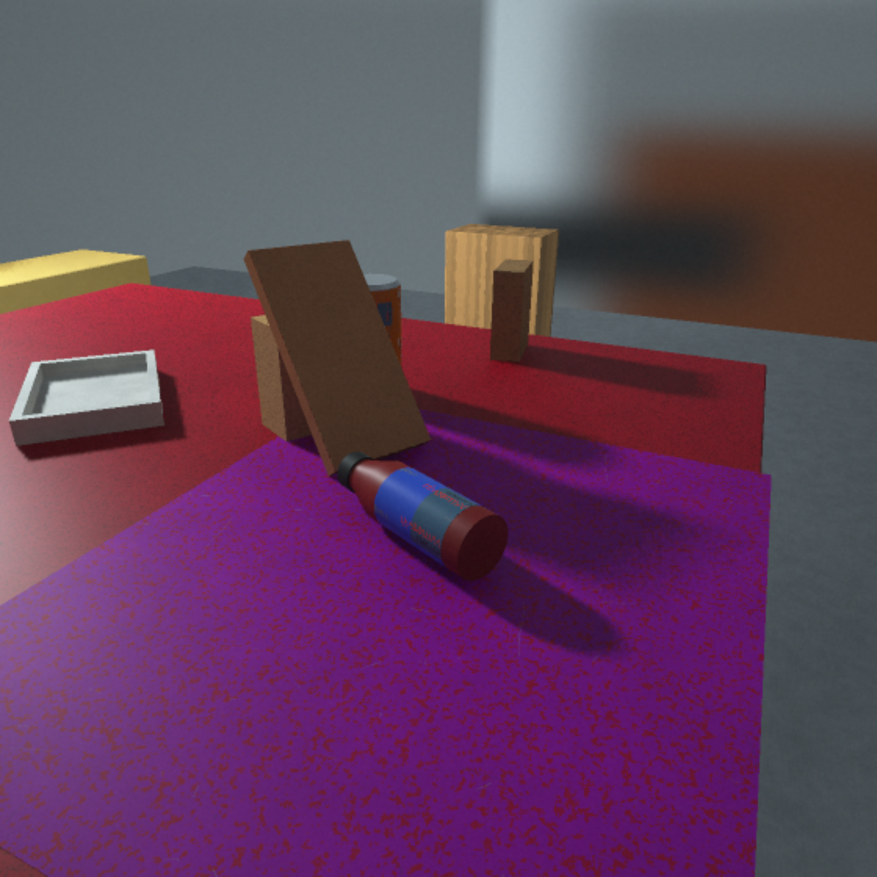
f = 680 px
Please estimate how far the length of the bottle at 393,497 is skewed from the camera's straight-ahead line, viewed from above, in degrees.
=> 42°
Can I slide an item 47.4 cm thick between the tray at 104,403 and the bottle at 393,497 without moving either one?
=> No
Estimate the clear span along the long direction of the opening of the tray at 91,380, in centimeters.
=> 15.8 cm
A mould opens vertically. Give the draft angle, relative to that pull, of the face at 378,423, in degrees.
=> 38°
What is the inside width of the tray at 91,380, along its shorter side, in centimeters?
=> 10.8 cm
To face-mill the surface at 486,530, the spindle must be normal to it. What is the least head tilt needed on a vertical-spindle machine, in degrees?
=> 90°
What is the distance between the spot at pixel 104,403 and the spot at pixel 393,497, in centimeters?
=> 38.6 cm
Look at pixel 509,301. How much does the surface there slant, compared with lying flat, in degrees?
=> 90°
